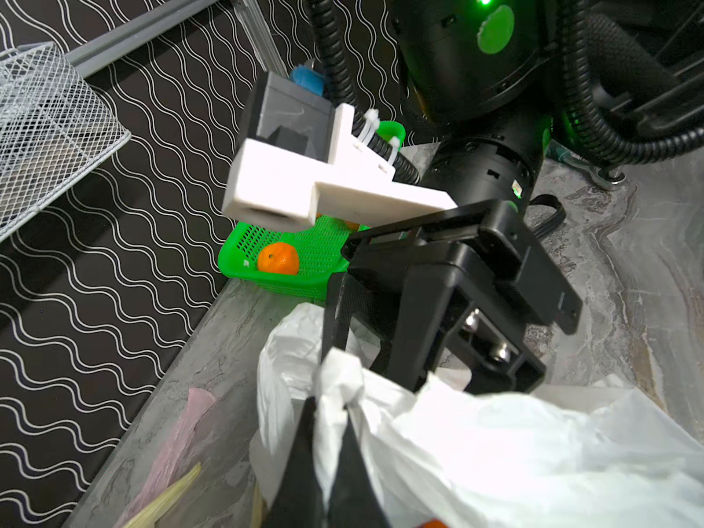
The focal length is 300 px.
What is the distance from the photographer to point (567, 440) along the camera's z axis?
79 mm

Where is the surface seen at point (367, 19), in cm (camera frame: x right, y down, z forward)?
(2.9, -45.5, 56.8)

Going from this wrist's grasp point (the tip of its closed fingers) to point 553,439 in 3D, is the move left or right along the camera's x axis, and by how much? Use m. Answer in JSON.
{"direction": "right", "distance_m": 0.056}

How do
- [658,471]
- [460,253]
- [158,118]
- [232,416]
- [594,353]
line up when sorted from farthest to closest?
[158,118] > [232,416] > [594,353] > [460,253] > [658,471]

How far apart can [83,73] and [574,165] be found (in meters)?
0.725

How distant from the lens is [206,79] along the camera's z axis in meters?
0.565

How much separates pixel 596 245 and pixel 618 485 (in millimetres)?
408

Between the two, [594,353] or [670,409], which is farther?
[594,353]

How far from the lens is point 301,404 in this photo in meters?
0.117

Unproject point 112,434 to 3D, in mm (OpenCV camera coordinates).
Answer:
(-389, 259, 463)

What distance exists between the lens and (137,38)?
16.34 inches

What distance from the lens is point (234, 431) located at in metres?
0.395

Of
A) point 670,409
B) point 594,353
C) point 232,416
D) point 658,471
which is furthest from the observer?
point 232,416

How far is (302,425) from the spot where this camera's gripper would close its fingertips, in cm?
2.0

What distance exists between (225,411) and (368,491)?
428 mm

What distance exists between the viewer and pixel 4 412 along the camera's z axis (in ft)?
1.167

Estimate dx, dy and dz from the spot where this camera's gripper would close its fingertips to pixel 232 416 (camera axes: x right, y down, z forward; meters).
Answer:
(-0.160, 0.151, 0.312)

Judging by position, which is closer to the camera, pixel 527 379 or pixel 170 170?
pixel 527 379

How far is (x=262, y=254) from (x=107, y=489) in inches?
14.87

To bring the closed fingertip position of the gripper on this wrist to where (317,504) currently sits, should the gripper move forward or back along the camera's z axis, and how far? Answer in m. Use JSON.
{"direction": "back", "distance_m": 0.037}

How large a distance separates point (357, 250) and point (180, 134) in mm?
541

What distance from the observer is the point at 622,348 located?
0.318 m

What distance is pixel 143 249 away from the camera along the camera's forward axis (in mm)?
487

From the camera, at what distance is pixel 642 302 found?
33.7 centimetres

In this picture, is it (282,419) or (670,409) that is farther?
(670,409)

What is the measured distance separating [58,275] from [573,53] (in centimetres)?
58.7

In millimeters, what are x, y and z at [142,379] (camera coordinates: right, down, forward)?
(-367, 187, 498)
